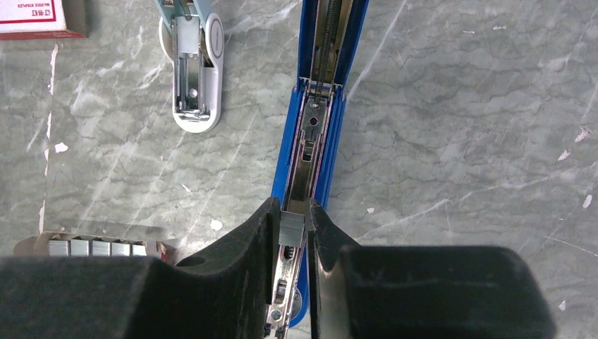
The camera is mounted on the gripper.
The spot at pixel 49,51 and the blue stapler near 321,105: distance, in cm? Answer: 17.6 cm
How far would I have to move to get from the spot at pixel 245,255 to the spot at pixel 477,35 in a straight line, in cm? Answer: 18.0 cm
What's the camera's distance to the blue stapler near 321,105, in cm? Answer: 15.7 cm
